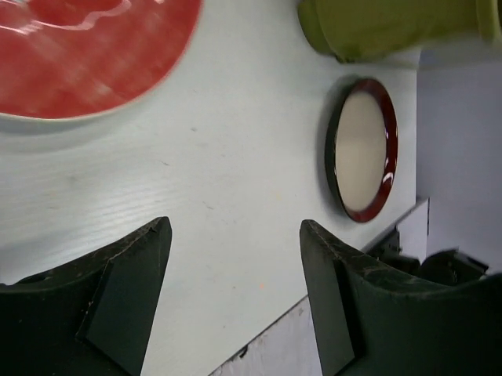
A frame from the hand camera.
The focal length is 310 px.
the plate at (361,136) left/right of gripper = right
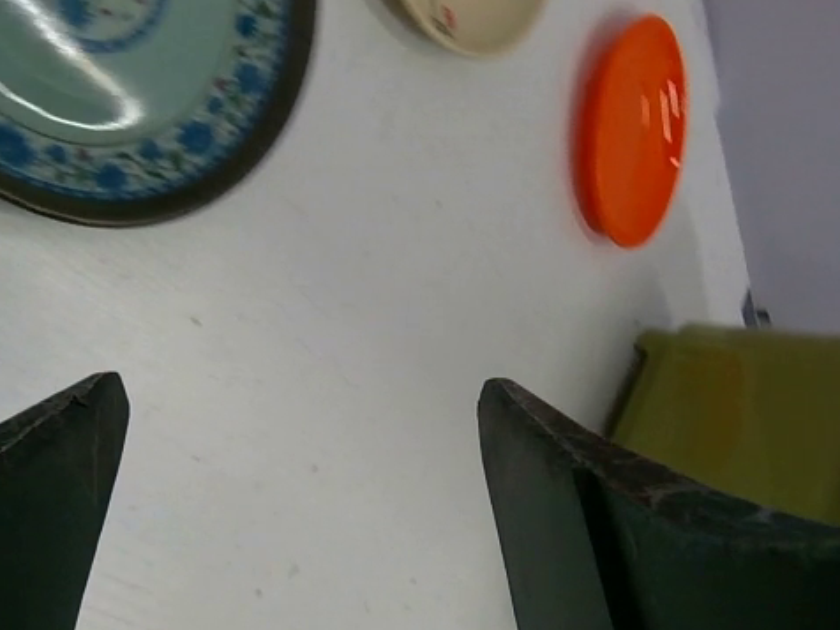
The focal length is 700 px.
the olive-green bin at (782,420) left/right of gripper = right
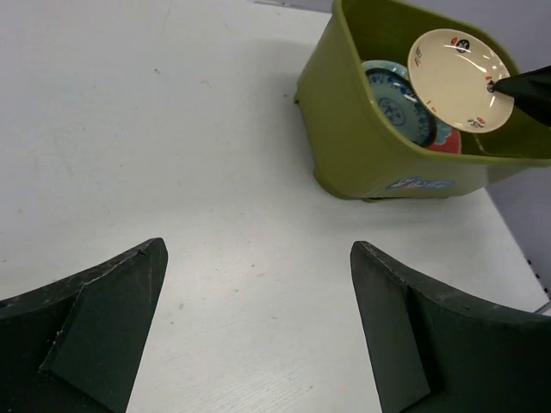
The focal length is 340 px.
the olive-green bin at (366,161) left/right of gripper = right
